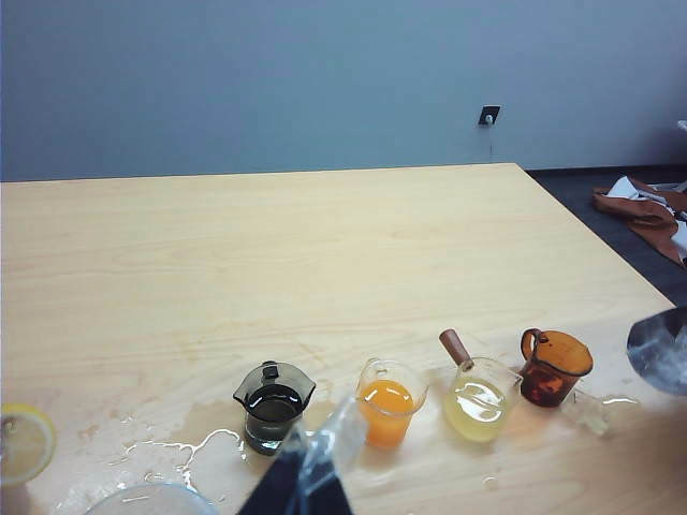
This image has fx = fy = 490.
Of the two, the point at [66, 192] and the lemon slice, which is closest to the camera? the lemon slice
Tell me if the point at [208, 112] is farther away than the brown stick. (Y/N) Y
